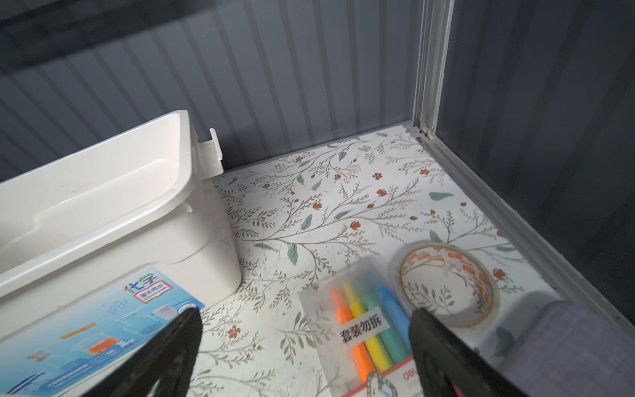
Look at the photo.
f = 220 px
Q1. Would you say the end effector should go up or down, in its camera view, to point directly at the highlighter pack near 364,326?
A1. down

Q2. If the gripper were to line up with the highlighter pack near 364,326, would it shift left or right?
A2. right

Q3. How far away along the pointing direction is the highlighter pack near 364,326 from the gripper fingertips?
A3. roughly 7.7 centimeters

